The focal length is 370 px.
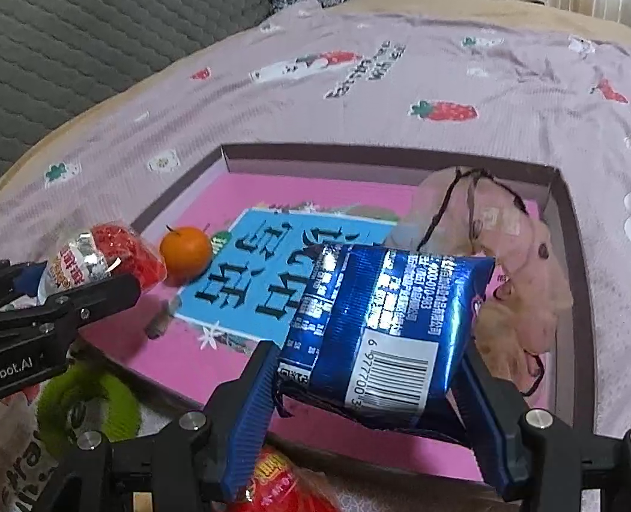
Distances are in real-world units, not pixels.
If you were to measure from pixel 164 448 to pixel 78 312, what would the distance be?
106mm

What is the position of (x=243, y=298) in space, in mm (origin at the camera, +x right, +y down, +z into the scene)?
(-44, 26, 222)

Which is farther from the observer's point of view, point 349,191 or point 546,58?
point 546,58

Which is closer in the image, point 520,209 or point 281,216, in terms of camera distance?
point 520,209

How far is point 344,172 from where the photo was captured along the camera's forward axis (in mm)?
299

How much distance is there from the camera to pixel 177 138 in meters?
0.41

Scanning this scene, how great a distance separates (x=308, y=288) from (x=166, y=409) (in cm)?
12.2

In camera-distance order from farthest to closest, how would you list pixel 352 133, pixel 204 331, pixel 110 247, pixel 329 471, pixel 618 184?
pixel 352 133
pixel 618 184
pixel 204 331
pixel 110 247
pixel 329 471

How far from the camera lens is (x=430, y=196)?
0.16 meters

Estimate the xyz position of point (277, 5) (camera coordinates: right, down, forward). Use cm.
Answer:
(-17.0, -90.9, 111.6)

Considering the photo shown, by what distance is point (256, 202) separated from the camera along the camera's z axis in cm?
30.3

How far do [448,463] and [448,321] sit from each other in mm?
76

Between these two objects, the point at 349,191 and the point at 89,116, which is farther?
the point at 89,116

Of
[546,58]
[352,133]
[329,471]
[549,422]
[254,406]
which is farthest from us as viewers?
[546,58]

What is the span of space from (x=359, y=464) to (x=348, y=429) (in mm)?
37

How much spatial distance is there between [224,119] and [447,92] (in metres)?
0.28

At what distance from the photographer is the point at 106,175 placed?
0.39 metres

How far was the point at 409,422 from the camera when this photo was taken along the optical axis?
3.58 inches

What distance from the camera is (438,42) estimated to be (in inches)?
21.70

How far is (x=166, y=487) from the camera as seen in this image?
5.8cm

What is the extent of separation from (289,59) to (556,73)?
1.442ft

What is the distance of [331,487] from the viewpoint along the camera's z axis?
0.435ft

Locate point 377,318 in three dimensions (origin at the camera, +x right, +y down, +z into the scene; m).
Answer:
(0.018, 0.018, 0.104)
